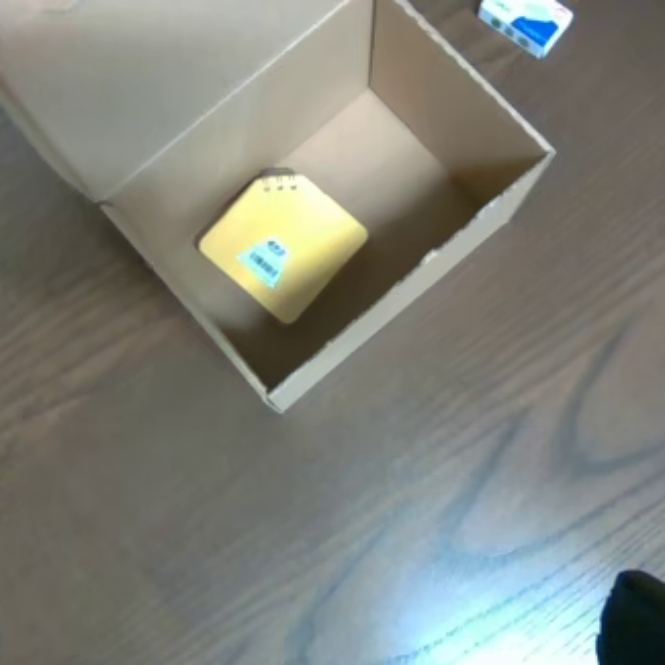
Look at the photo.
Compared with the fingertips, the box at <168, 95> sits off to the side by 64 millimetres left.
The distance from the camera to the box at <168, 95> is 351 millimetres.
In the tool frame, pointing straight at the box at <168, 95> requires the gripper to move up.
